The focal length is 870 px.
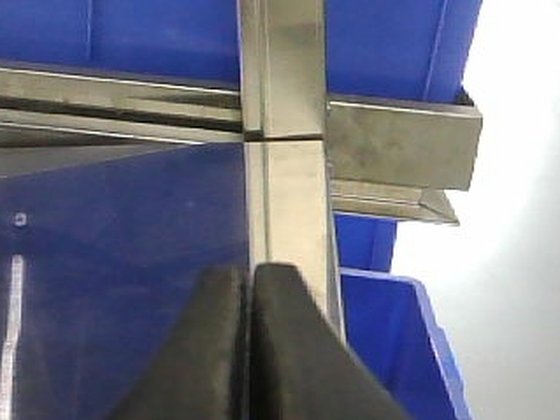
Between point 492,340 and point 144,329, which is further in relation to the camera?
point 492,340

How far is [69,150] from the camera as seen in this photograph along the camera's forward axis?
2.100 feet

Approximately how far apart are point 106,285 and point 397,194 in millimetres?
354

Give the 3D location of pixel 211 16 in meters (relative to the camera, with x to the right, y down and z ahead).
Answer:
(-0.057, -0.160, 0.704)

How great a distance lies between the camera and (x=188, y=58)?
72.2 centimetres

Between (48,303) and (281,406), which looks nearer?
(281,406)

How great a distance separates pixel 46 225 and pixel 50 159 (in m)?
0.106

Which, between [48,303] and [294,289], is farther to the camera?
[48,303]

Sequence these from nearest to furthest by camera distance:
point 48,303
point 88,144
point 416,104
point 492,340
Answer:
point 48,303
point 88,144
point 416,104
point 492,340

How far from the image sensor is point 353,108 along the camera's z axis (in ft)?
2.298

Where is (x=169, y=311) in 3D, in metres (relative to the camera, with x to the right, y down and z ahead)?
(-0.057, 0.052, 0.449)

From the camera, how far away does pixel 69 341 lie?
0.429 meters

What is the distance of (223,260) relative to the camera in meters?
0.493

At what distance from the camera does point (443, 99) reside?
2.450ft

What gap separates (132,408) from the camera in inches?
3.37

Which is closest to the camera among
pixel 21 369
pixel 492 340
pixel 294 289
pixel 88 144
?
pixel 294 289

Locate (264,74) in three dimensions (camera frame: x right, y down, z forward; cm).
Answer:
(-1.2, -10.0, 63.4)

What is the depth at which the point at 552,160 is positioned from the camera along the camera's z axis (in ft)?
8.964

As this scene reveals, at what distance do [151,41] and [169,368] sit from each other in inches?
25.52

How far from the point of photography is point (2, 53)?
0.720m

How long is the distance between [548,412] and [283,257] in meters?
1.401

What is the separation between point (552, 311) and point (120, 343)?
1762mm

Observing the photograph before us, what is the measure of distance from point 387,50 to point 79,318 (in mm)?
388
